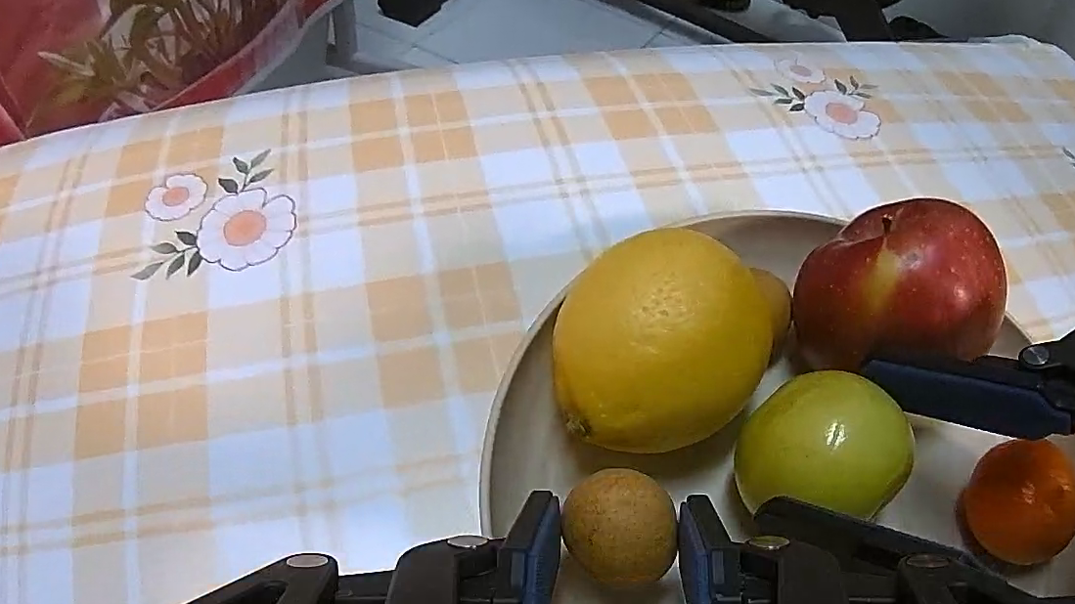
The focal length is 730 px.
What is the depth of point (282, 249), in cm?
23.8
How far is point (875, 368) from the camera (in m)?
0.189
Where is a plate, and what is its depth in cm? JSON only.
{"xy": [523, 400], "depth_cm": 19.2}
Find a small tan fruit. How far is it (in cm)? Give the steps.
Position in the image: (613, 529)
Opposite edges: (619, 468), (619, 591)
Size in the image = 591 - 468 = 123 px
True size: about 2.8 cm
Depth = focal length * true size / size in the image = 730 * 2.8 / 123 = 16.6 cm
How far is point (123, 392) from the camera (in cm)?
19.7
